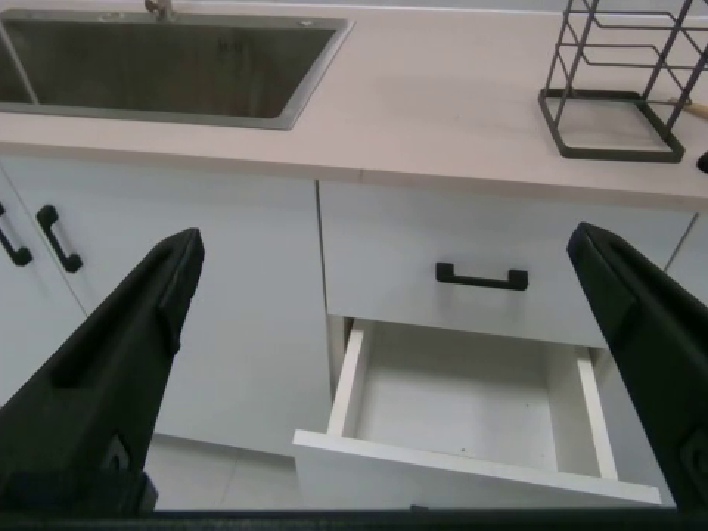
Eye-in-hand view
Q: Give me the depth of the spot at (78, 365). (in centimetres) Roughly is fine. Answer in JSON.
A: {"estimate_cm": 8}
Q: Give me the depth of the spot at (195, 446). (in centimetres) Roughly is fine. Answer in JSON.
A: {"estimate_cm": 102}
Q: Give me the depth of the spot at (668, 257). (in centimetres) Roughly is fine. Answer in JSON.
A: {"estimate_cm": 50}
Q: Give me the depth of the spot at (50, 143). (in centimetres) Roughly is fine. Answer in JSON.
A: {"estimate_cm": 52}
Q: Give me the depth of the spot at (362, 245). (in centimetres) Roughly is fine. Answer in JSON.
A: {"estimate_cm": 55}
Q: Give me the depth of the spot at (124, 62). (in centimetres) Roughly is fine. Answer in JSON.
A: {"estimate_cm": 92}
